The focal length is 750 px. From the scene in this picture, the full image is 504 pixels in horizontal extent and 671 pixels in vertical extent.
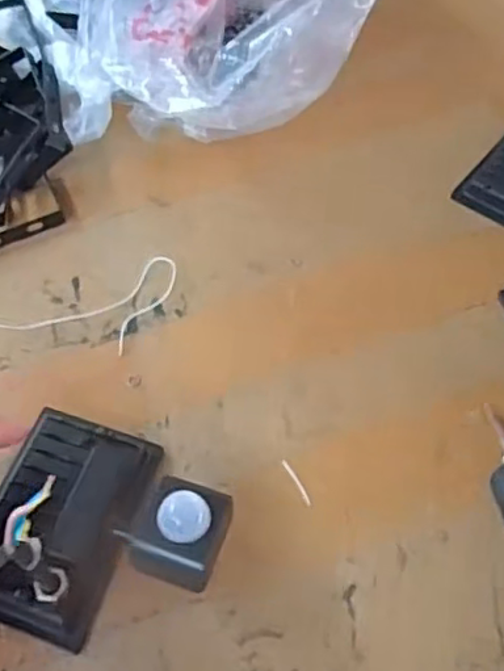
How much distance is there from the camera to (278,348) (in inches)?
18.13

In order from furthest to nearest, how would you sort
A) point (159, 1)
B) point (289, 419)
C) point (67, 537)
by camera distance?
1. point (159, 1)
2. point (289, 419)
3. point (67, 537)

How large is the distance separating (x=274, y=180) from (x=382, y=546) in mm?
276

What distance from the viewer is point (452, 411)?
437 millimetres

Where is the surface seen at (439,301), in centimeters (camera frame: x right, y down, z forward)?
(12.0, -2.3, 49.0)

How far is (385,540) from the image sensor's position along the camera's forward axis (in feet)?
1.305

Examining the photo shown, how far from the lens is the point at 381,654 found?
0.375 metres

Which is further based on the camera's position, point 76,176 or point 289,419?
point 76,176

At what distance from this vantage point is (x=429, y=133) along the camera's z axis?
599mm

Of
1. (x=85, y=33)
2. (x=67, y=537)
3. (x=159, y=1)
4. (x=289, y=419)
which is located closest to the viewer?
(x=67, y=537)

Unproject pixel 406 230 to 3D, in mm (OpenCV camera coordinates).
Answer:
(110, -76, 537)

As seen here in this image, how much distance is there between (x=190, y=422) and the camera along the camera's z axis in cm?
43.7

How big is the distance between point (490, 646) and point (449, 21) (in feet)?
1.656

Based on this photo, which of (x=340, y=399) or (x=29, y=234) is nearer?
(x=340, y=399)

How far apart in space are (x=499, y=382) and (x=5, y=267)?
323 mm

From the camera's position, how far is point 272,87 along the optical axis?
0.467 metres

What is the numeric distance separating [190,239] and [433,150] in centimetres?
22.0

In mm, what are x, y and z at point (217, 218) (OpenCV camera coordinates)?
(-25, -83, 522)

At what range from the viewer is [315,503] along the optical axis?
0.409m

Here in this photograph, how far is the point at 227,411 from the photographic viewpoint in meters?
0.440

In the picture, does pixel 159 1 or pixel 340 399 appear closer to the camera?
pixel 340 399

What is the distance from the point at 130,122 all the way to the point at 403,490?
0.337 m

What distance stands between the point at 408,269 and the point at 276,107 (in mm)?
141
